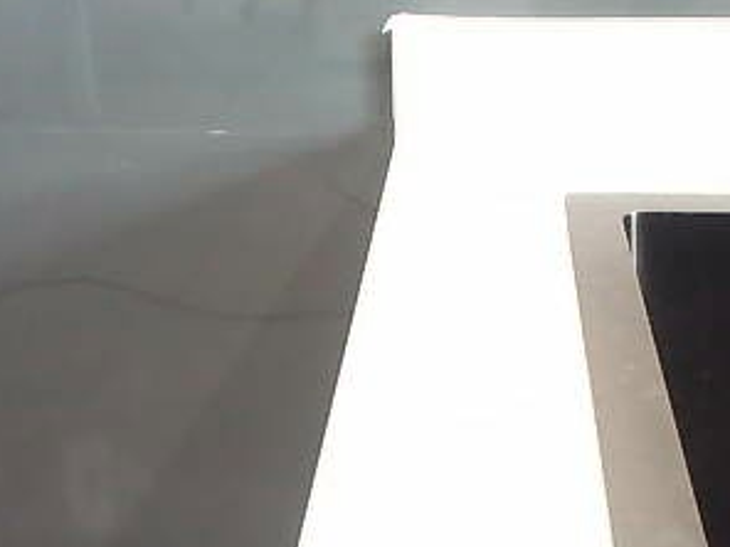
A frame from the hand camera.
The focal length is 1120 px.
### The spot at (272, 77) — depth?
Around 617 mm

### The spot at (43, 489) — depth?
Around 734 mm

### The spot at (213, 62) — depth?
Around 616 mm

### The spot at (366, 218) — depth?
Around 644 mm

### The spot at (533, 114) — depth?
Around 600 mm

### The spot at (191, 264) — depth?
Around 664 mm

